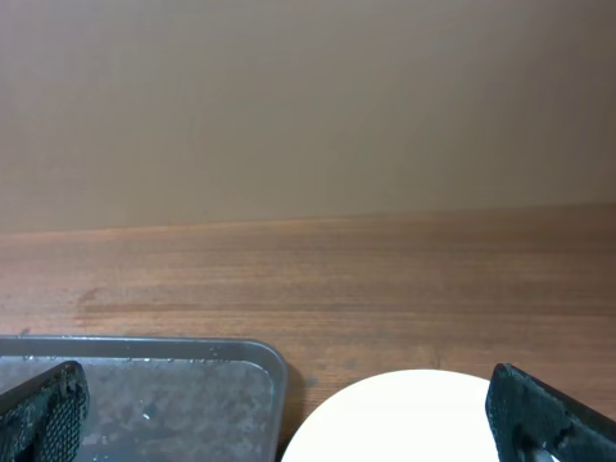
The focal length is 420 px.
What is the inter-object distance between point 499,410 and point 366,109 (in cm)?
49.9

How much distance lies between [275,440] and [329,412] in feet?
0.138

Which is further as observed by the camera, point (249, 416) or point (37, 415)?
point (249, 416)

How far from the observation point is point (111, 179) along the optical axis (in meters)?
0.617

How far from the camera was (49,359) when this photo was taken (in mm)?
379

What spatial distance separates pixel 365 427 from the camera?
0.909ft

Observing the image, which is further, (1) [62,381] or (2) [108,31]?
(2) [108,31]

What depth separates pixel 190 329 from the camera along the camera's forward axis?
1.344ft

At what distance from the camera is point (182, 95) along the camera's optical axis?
1.817ft

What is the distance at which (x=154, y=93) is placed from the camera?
55.5 centimetres

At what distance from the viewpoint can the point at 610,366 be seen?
1.087 ft

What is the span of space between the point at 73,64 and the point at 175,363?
43.5 cm

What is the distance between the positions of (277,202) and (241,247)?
9.5cm

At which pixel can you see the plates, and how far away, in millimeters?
(420,417), 284 millimeters

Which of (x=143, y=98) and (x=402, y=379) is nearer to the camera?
(x=402, y=379)

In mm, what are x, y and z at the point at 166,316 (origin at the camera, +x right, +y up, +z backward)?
(-150, -90, -433)

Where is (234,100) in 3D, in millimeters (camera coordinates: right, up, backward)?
(-99, 175, -553)

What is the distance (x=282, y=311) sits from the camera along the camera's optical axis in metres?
0.427
